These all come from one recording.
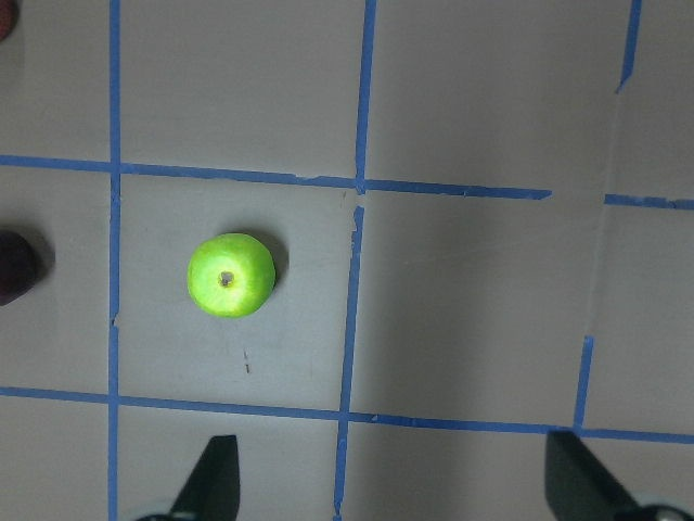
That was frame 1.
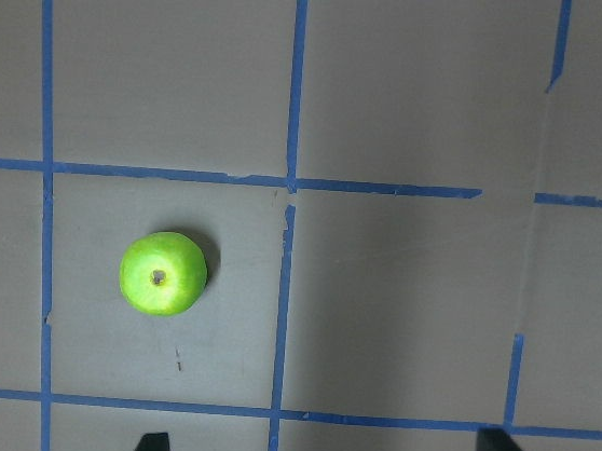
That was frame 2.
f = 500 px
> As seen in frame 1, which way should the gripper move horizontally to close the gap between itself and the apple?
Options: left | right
left
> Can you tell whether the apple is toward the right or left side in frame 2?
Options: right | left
left
